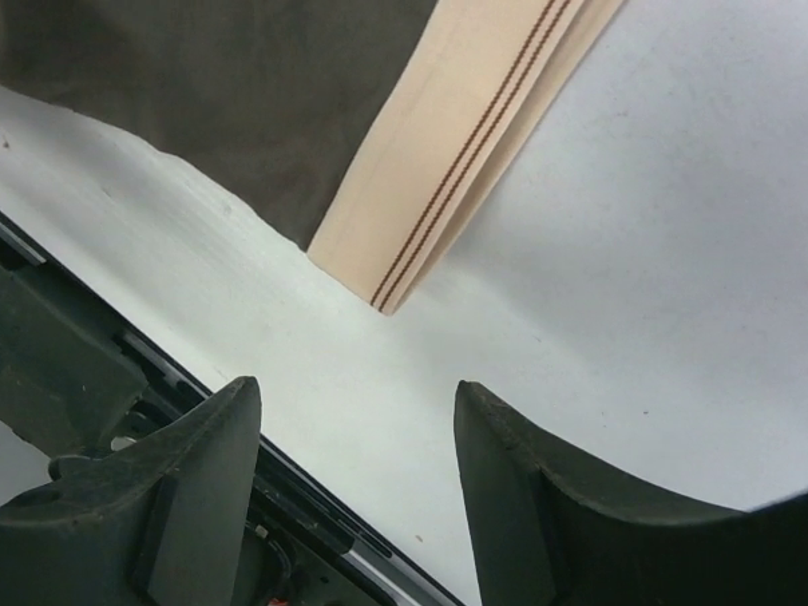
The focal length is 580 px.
**The grey cloth at (246, 80) — how far ahead of the fingertips along the approach axis in m? Number only.**
0.108

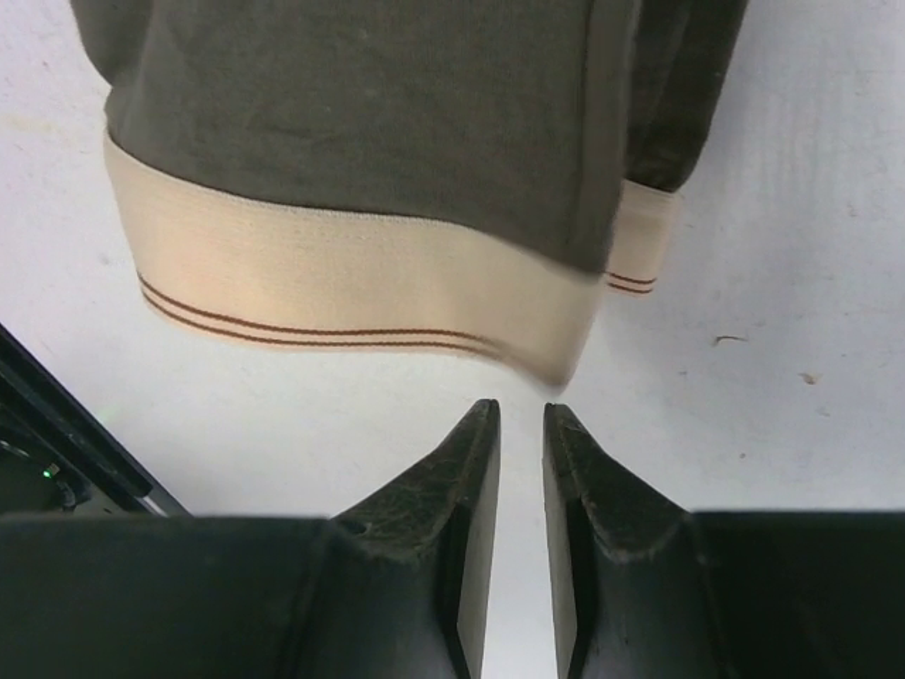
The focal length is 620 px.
**The grey cloth at (433, 109) — how far ahead of the fingertips along the approach axis in m? Number only.**
0.024

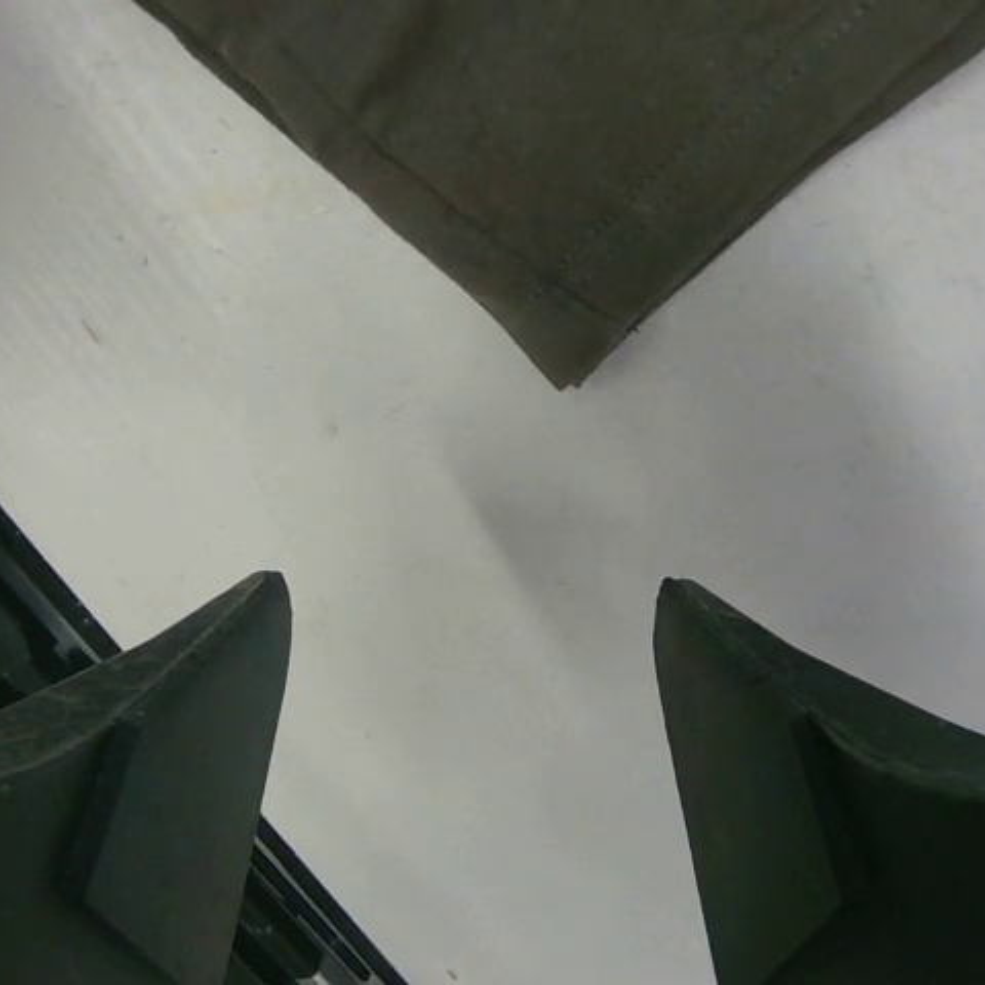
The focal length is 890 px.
**The cloth at (567, 138) — how far ahead of the fingertips along the approach axis in m? Number only.**
0.070

